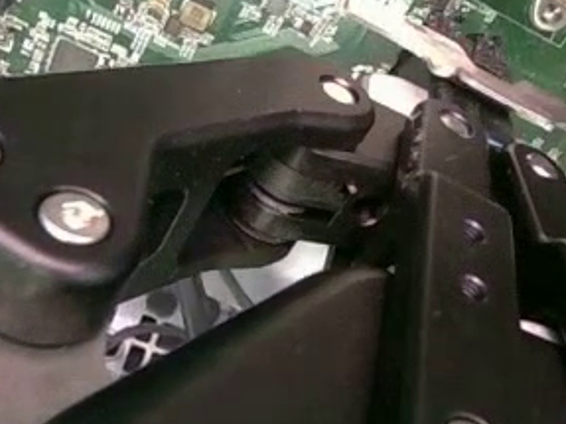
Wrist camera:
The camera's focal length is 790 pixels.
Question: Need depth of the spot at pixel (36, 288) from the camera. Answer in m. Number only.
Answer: 0.069

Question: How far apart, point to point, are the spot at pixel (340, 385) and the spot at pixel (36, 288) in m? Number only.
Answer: 0.027

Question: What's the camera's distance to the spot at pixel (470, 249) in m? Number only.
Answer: 0.088

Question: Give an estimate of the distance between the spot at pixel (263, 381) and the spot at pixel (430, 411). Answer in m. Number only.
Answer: 0.015

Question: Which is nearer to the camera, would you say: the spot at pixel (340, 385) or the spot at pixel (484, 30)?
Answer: spot at pixel (340, 385)

